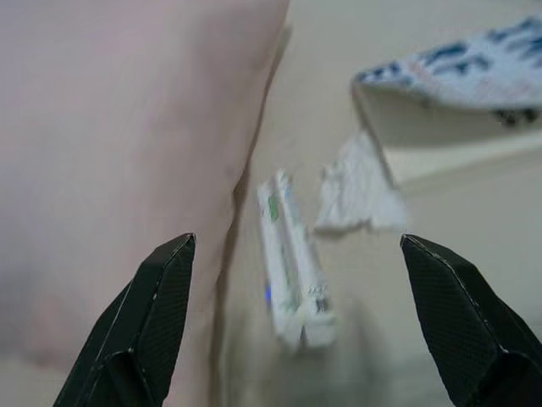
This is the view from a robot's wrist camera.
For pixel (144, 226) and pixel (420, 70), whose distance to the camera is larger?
Pixel (420, 70)
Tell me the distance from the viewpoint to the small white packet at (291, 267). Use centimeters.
24 cm
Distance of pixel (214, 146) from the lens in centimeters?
26 cm
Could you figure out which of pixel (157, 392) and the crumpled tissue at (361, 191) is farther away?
The crumpled tissue at (361, 191)
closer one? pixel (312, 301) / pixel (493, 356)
Pixel (493, 356)
